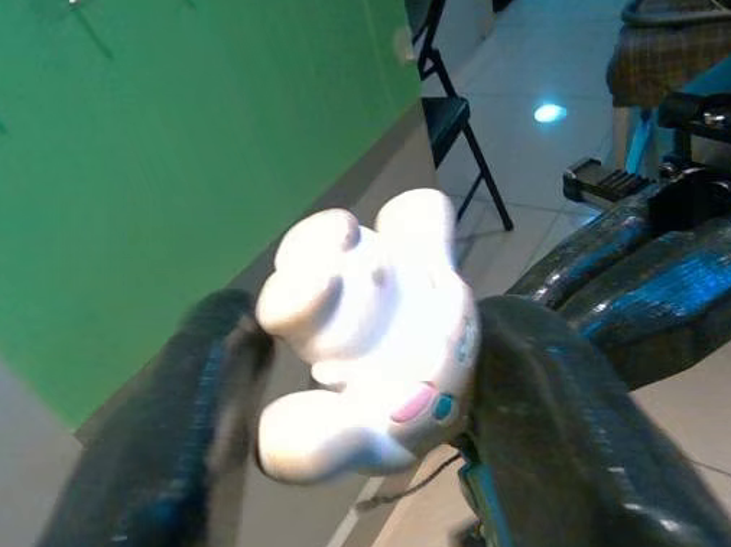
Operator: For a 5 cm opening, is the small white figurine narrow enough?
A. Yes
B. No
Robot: A
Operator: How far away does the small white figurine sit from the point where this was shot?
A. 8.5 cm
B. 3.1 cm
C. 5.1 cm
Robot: A
